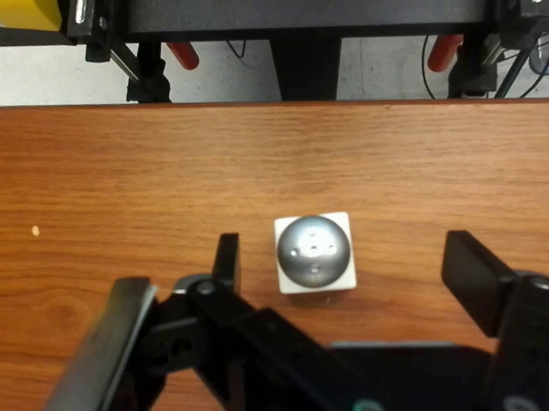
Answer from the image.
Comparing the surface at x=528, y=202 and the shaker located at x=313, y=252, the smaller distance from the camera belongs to the shaker located at x=313, y=252.
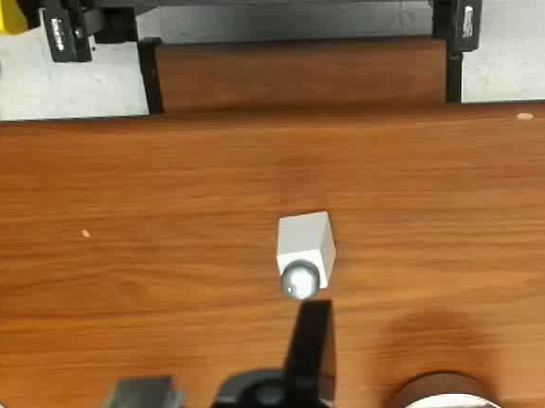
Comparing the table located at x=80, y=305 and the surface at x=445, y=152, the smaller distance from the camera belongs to the surface at x=445, y=152.
